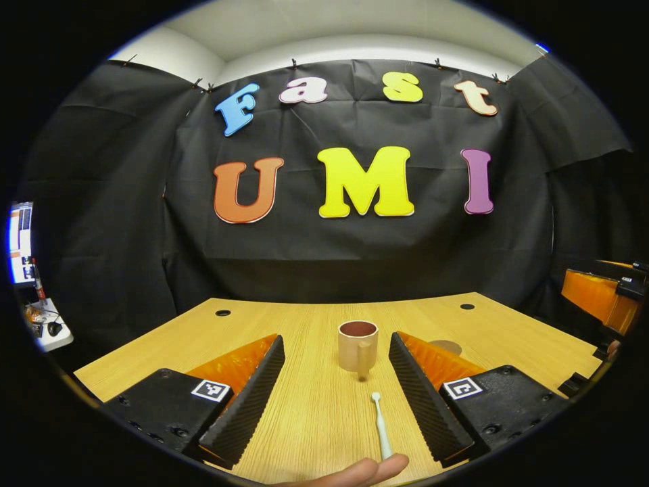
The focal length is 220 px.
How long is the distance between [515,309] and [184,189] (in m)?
1.468

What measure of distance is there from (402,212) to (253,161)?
60.2cm

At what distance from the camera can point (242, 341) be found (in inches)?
17.29

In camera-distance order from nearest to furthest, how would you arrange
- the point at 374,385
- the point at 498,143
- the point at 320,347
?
the point at 374,385, the point at 320,347, the point at 498,143

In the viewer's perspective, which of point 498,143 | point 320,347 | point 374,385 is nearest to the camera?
point 374,385

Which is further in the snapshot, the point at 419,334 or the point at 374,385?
the point at 419,334

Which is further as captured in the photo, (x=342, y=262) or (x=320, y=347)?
(x=342, y=262)

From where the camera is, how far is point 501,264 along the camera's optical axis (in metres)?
0.640

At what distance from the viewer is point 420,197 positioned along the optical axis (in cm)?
68.4

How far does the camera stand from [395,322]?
0.514m

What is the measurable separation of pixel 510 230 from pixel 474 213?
20.3 cm

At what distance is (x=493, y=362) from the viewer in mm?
256

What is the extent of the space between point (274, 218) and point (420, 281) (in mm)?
574

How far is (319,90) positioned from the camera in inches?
28.84

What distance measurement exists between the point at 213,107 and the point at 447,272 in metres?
1.358

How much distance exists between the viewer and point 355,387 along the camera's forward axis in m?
0.282

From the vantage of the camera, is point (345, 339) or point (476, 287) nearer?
point (345, 339)

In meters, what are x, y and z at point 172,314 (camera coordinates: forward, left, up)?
(0.688, 0.637, -0.327)

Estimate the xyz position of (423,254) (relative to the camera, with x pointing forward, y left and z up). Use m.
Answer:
(0.688, -0.340, -0.043)

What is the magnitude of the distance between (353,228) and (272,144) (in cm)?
49.7

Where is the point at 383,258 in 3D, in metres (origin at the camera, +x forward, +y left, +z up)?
(0.694, -0.196, -0.054)

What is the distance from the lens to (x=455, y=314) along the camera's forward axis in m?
0.508

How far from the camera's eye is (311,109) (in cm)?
73.7
